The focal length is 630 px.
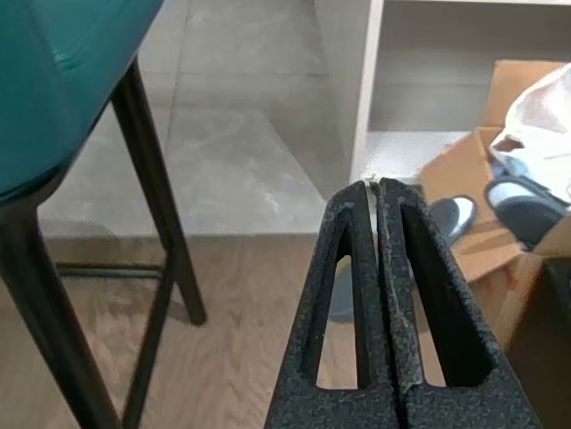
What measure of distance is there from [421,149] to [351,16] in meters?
0.275

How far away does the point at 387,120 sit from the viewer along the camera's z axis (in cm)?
126.3

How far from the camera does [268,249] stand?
112.5 centimetres

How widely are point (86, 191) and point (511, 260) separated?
800 millimetres

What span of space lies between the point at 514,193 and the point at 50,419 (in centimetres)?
68.7

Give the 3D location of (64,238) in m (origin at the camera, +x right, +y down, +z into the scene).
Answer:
(-0.384, 0.043, 1.137)

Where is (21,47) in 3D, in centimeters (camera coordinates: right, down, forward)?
(-14.0, -8.9, 34.8)

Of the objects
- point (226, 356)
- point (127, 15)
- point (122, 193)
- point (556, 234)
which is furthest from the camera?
point (122, 193)

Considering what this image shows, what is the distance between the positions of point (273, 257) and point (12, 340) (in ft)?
1.404

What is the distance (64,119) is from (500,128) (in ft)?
2.627

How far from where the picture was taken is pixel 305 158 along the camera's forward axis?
1.322 meters

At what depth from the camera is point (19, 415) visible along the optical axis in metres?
0.880

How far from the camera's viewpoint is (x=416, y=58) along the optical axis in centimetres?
134.0

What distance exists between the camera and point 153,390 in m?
0.911

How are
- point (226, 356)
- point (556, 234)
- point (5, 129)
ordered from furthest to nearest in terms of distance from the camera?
point (226, 356)
point (556, 234)
point (5, 129)

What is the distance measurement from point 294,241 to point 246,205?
132mm

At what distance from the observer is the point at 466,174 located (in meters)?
0.981

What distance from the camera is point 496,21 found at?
50.64 inches

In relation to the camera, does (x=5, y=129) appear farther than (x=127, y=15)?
No

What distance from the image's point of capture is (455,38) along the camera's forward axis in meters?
1.314

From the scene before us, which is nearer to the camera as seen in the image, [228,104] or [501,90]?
[501,90]

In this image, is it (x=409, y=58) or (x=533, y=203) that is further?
(x=409, y=58)

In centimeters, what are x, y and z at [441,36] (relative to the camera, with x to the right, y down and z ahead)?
(33.0, -37.3, 131.1)
